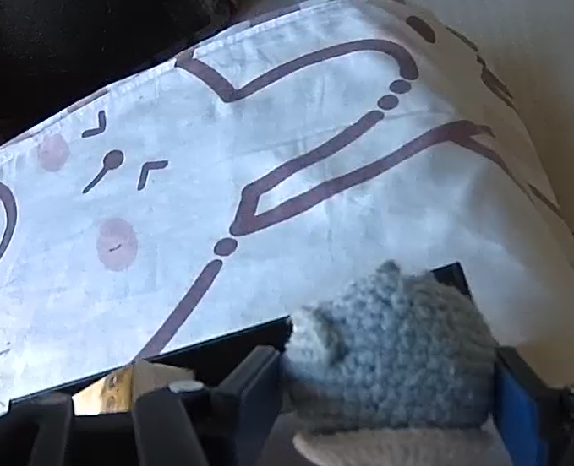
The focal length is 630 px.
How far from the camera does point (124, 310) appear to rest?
1.129 ft

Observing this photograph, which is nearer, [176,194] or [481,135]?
[481,135]

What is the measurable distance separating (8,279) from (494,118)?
0.35 metres

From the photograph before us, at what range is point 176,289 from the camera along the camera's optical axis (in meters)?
0.34

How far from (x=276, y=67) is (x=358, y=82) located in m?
0.07

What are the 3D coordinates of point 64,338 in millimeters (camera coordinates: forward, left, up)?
(353, 132, -62)

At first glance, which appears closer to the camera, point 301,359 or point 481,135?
point 301,359

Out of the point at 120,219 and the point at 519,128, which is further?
the point at 519,128

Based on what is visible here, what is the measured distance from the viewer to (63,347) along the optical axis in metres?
0.35

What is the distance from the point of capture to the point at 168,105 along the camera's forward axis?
1.426 ft

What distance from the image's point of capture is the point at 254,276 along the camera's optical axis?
316 mm

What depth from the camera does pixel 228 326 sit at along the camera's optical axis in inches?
11.98

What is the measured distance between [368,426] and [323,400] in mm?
10

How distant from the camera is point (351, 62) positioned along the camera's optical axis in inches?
15.01

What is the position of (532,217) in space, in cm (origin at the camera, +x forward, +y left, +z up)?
(29.6, -12.1, 0.7)

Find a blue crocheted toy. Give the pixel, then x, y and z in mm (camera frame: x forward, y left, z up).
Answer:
[390, 364], at (119, -19, -25)

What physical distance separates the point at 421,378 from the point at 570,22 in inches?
22.17

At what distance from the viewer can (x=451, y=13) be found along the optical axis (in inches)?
25.24
